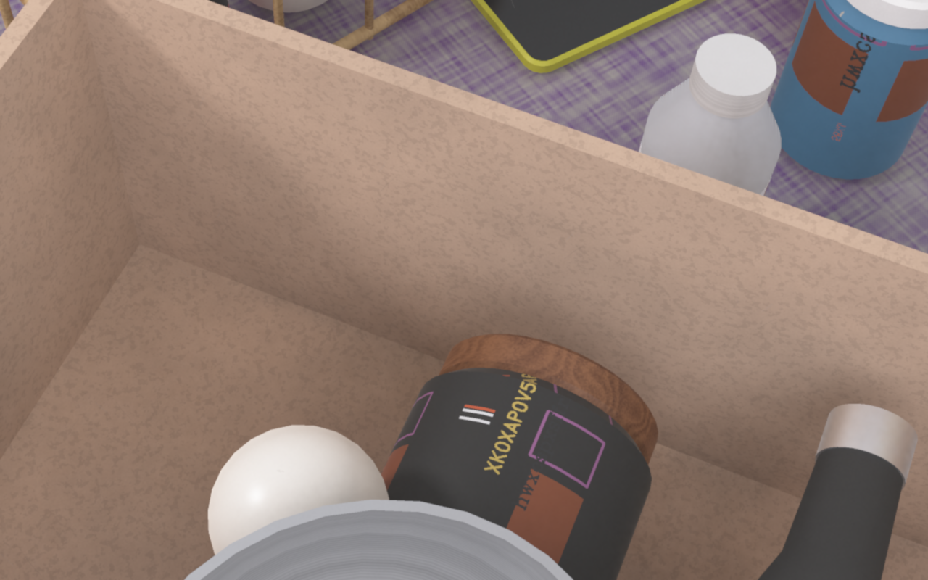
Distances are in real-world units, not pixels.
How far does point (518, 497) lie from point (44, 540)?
207mm

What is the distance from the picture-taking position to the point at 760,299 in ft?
1.646

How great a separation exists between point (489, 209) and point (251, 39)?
101 mm

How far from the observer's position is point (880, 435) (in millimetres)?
481

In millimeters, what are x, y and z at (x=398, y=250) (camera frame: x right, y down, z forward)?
(-25, -15, 567)

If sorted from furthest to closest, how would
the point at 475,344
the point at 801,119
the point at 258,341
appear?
1. the point at 801,119
2. the point at 258,341
3. the point at 475,344

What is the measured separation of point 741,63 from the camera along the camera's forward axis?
21.42 inches

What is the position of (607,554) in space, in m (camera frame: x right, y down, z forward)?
(0.048, 0.088, 0.490)

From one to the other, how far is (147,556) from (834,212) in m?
0.342

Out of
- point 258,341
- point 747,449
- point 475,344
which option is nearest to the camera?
point 475,344

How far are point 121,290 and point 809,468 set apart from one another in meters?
0.296

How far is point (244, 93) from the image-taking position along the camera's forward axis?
523mm

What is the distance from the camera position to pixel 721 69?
0.542 metres

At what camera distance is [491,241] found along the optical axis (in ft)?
1.764

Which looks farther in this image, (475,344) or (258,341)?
(258,341)

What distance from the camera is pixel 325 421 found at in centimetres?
60.5

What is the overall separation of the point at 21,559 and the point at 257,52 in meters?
0.219

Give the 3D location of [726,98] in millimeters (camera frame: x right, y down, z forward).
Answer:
(95, -70, 538)

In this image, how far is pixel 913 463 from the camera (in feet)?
1.791

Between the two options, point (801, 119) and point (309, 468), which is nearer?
point (309, 468)

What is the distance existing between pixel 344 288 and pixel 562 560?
0.587 ft

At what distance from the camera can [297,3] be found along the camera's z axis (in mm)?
696

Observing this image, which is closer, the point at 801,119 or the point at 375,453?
the point at 375,453
